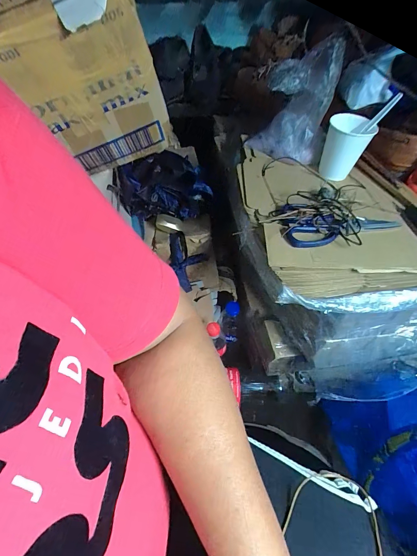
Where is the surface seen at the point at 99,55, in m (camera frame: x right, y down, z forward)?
(-0.120, -0.244, 0.329)

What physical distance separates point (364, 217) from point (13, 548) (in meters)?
0.508

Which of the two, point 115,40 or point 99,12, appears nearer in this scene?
point 99,12

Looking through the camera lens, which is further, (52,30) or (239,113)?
(239,113)

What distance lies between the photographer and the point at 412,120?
1.642 feet

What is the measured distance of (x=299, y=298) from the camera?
1.346 feet

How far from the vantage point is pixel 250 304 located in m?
0.672

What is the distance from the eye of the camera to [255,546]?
0.191 m

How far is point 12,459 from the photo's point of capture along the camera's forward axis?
113 millimetres

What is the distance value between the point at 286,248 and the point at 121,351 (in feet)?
0.926

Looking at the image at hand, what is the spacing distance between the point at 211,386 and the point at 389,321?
0.341 meters

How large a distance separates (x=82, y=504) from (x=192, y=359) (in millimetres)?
115

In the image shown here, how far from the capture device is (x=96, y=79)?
1.129 ft

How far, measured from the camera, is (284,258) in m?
0.410

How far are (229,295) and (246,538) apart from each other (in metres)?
0.518

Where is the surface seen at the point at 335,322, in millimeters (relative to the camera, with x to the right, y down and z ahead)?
(197, 69, 466)

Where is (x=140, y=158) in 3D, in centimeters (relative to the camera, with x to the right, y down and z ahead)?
(-11.4, -19.8, 49.7)

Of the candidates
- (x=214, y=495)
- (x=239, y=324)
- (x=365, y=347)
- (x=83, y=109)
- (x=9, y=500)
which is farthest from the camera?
(x=239, y=324)

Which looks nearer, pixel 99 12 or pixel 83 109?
pixel 99 12

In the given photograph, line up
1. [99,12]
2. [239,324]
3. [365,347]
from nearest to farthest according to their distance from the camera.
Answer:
[99,12], [365,347], [239,324]

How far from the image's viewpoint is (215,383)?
9.37 inches

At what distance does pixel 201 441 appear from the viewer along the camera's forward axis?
21.0cm

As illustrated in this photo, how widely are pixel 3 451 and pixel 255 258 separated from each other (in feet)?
1.277
